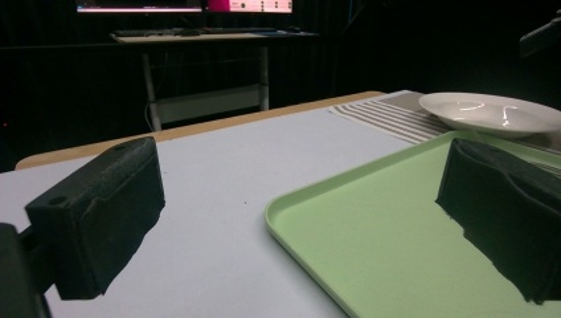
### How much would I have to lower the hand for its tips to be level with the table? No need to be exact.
4 inches

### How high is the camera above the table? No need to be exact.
7 inches

